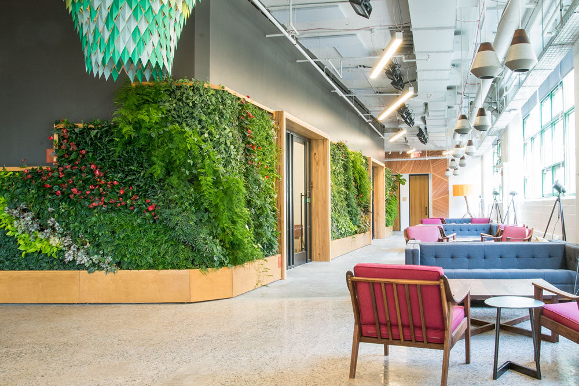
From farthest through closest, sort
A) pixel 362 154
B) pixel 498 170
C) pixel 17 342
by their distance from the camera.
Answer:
pixel 498 170 > pixel 362 154 > pixel 17 342

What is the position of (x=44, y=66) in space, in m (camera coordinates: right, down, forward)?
(-3.13, -1.61, 5.93)

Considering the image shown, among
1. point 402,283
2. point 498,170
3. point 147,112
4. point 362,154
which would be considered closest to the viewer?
point 402,283

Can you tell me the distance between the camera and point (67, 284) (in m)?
5.55

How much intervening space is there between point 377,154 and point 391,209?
2.29 meters

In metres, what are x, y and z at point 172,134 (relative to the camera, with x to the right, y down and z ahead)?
(-1.36, -0.68, 5.39)

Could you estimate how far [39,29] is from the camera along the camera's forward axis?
596 cm

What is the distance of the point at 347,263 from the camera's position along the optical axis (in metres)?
9.31

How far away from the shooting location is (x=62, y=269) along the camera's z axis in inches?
221

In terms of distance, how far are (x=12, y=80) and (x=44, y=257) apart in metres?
2.34

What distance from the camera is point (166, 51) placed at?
208cm

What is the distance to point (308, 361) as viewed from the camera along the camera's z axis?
3.41 m

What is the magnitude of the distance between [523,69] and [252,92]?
3.85m

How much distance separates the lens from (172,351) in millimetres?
3682

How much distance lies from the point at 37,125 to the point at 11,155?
0.54m

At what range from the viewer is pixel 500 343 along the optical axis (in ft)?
12.5

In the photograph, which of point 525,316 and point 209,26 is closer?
point 525,316

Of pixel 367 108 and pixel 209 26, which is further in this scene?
pixel 367 108

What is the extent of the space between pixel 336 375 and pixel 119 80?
4.40 metres

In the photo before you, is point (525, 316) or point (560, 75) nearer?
point (525, 316)

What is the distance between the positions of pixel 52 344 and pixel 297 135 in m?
6.26

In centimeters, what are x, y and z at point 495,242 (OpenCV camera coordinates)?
(257, 62, 577)

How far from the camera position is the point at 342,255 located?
1066 centimetres
